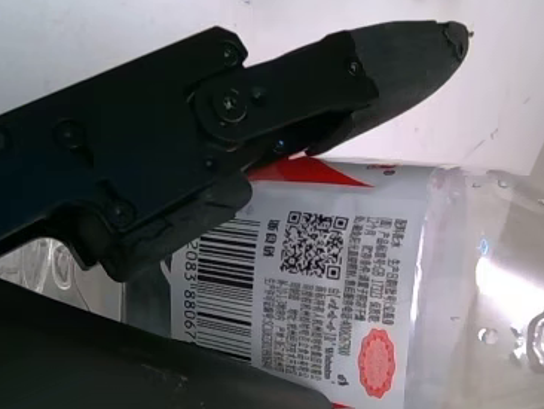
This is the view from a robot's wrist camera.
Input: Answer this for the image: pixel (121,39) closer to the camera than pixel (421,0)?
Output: Yes
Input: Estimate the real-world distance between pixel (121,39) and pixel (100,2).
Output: 12mm
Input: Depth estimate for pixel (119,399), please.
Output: 61mm
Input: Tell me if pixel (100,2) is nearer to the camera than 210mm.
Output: Yes
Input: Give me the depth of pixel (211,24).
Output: 197mm
